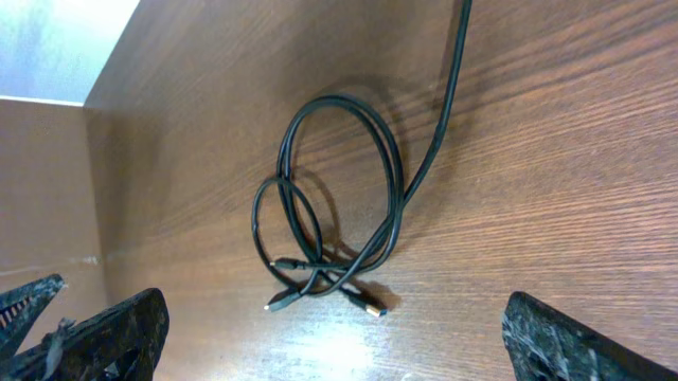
Is the spot at (36, 234) nearer to the point the photo was taken from than the spot at (642, 340)?
a) No
b) Yes

a) No

In this picture, how far from the camera is the spot at (157, 180)?
a) 1.180 m
b) 0.592 m

b) 0.592 m

Which is farther away in this picture, the spot at (444, 348) or the spot at (315, 40)?
a) the spot at (444, 348)
b) the spot at (315, 40)

b) the spot at (315, 40)

Would you say the spot at (222, 323) is behind the spot at (426, 192), depth-wise, from the camera's view?
a) Yes
b) No

a) Yes

For the log: distance between the spot at (642, 340) and the spot at (36, 234)?
a) 0.659 m
b) 1.052 m

b) 1.052 m

